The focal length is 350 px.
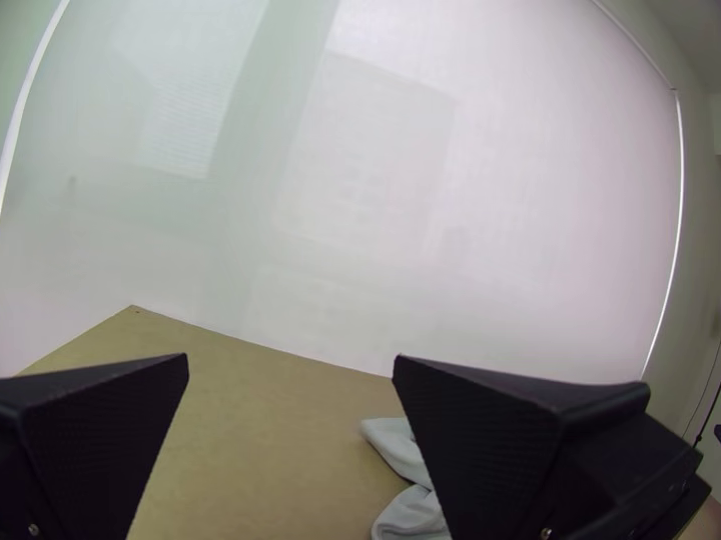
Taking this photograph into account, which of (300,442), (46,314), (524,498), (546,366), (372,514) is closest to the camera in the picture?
(524,498)

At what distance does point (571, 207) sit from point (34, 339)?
1.20 metres

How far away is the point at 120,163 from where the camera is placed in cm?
46.8

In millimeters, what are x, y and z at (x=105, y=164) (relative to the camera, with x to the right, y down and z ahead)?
(-431, -191, 461)

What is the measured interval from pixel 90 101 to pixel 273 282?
49.4cm

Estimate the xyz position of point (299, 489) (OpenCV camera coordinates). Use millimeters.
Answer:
(-44, 192, 254)

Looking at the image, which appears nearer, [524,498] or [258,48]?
[524,498]

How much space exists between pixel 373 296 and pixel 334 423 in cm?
25.5

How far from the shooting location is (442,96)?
582mm

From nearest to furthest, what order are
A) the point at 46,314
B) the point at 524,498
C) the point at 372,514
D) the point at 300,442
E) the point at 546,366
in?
the point at 524,498 < the point at 372,514 < the point at 300,442 < the point at 46,314 < the point at 546,366

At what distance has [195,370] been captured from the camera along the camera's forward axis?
0.39 meters

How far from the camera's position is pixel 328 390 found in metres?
0.48

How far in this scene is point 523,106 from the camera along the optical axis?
0.63 meters

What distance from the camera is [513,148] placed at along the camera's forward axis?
63.0 centimetres

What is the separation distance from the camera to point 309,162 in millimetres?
545

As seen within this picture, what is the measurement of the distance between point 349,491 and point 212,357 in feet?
0.91

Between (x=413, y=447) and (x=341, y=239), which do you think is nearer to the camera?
(x=413, y=447)

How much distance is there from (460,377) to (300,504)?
0.796ft

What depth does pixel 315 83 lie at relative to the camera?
1.733 ft

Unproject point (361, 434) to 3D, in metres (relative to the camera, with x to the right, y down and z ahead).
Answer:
(0.007, 0.197, 0.385)

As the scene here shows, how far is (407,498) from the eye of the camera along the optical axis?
0.28 m

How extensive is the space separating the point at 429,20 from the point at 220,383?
0.74 metres
